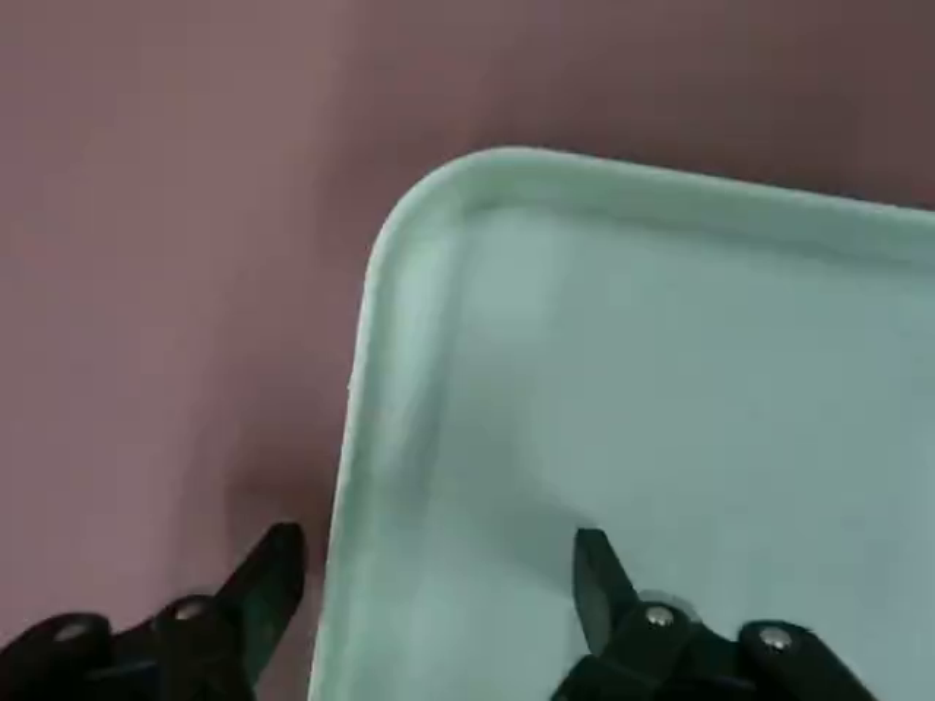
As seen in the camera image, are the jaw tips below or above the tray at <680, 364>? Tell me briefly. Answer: In the camera image, the jaw tips are below the tray at <680, 364>.
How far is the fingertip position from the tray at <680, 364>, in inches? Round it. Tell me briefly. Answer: The gap between the jaw tips and the tray at <680, 364> is about 3 inches.
